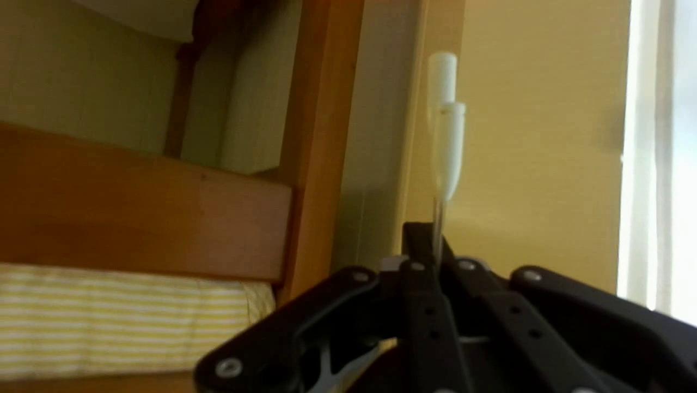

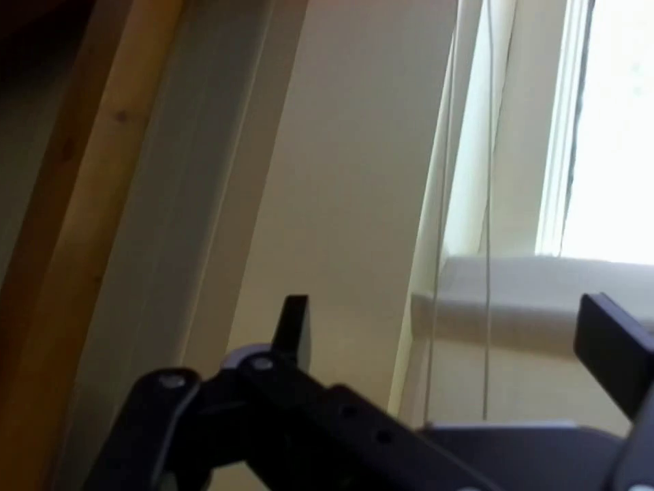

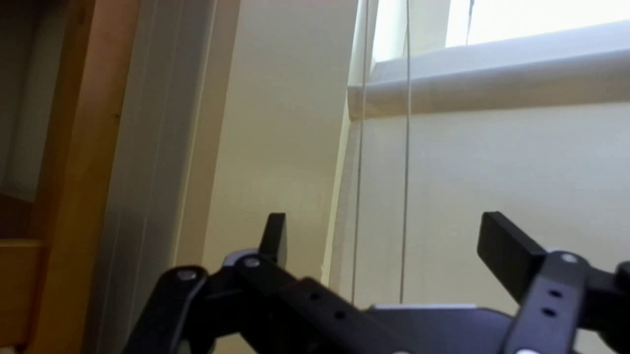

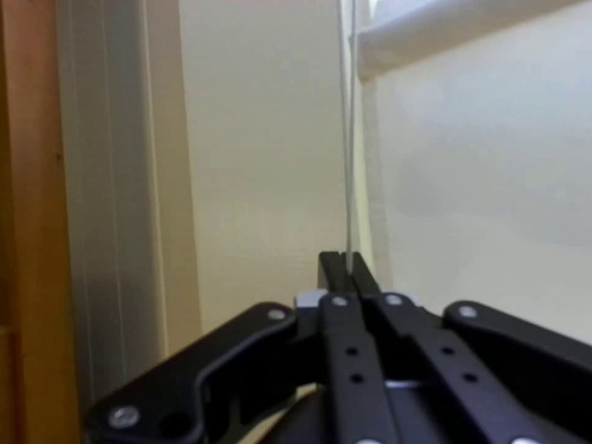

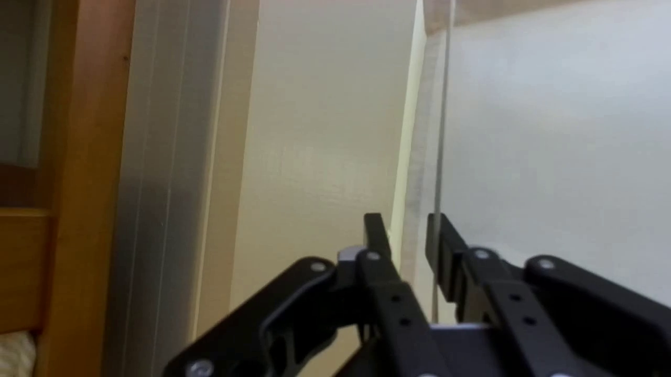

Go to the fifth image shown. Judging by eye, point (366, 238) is 15 centimetres from the camera.
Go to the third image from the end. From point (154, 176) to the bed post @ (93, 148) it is 12 centimetres.
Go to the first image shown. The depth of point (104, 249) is 31 centimetres.
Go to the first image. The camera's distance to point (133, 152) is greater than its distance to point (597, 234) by 7 centimetres.
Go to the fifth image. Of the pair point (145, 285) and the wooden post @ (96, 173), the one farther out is point (145, 285).
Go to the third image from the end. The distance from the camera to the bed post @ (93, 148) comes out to 35 centimetres.
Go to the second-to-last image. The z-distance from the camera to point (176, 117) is 38 centimetres.
